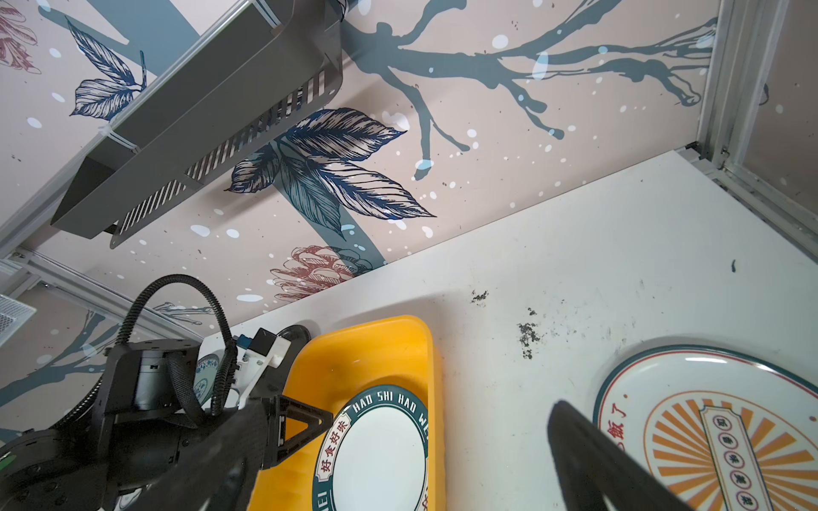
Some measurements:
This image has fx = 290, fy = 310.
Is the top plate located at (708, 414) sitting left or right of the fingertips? Should be right.
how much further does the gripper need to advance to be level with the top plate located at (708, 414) Around 111 millimeters forward.
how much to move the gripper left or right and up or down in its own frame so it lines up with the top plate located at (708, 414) The gripper should go 274 millimeters right and 152 millimeters down.
